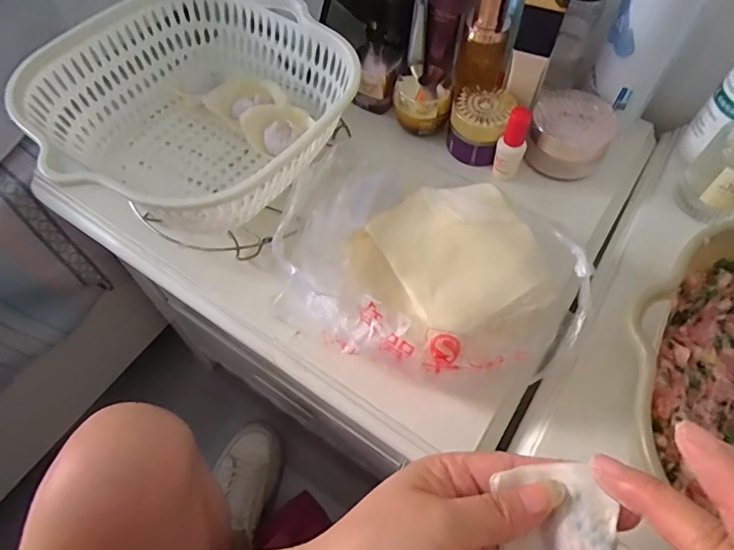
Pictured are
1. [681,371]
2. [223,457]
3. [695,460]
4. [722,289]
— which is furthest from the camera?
[223,457]

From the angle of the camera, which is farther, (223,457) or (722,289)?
(223,457)

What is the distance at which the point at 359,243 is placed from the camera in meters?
0.35

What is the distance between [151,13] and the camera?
418mm

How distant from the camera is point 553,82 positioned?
43.9cm

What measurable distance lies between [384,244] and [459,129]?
0.487ft

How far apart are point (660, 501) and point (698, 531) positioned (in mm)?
14

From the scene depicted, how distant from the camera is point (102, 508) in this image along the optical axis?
13.22 inches

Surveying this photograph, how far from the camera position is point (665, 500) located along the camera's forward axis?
7.30 inches

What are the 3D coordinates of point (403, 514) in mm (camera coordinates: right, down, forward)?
(15, 99, 211)

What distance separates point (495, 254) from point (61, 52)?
0.35 m

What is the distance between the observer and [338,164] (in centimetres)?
36.8

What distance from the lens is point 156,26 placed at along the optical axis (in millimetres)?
425

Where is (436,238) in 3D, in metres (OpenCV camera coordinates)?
(0.047, -0.025, 0.334)

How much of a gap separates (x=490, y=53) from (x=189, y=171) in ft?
0.92

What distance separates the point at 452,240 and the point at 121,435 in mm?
263

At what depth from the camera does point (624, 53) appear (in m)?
0.39

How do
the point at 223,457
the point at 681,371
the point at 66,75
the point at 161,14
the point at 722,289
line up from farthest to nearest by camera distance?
the point at 223,457 → the point at 161,14 → the point at 66,75 → the point at 722,289 → the point at 681,371

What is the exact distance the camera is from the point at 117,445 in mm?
348

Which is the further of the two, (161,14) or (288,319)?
(161,14)

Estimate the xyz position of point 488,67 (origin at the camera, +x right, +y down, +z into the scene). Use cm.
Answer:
(11.0, -18.8, 44.8)

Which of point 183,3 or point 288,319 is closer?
point 288,319

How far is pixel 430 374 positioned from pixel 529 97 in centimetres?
26.5
